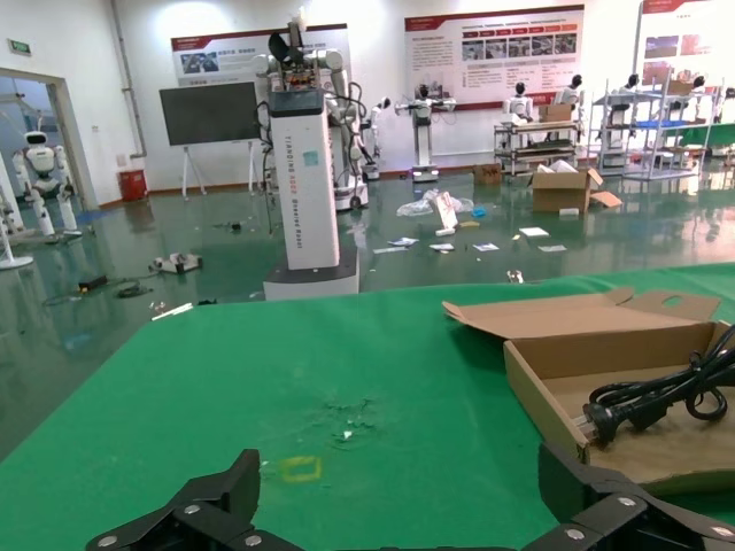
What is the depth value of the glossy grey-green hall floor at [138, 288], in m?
3.24
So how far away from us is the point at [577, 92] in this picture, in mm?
5678
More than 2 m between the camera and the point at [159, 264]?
Yep.
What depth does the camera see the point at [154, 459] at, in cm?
44
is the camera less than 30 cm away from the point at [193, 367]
Nope.
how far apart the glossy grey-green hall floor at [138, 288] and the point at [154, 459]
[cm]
315
